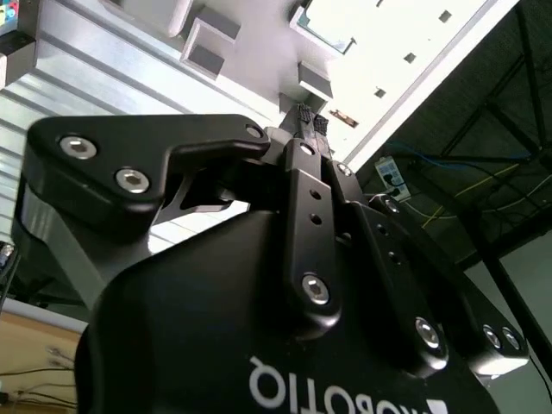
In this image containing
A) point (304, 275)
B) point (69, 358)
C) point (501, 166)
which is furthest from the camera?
point (501, 166)

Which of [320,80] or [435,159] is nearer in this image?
[320,80]

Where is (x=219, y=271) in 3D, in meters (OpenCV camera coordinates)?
(-0.012, 0.014, 0.073)

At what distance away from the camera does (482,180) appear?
1356mm

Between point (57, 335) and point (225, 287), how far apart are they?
3.534 ft

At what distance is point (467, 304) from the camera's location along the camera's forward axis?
10.2cm

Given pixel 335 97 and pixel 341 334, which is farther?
pixel 335 97

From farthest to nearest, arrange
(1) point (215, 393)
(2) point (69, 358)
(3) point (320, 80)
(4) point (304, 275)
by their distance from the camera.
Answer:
(2) point (69, 358) → (3) point (320, 80) → (4) point (304, 275) → (1) point (215, 393)

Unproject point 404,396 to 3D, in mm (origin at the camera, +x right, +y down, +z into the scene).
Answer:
(27, 40, 71)

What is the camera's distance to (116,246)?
0.075 metres

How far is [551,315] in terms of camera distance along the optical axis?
1.076m

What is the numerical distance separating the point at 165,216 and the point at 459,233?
170.9 centimetres

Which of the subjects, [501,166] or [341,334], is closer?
[341,334]

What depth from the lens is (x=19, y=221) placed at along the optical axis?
83 mm

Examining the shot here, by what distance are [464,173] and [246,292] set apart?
1.484 meters

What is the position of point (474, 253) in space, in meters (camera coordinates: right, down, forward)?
(0.959, 0.226, 1.622)

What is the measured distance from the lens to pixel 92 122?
0.267 ft

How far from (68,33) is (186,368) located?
35.2 centimetres

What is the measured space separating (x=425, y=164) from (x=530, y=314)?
1.988 ft

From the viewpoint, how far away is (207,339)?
0.060 meters

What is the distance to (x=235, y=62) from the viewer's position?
12.24 inches

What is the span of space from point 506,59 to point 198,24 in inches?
46.04

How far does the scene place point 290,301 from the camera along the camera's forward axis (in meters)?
0.068
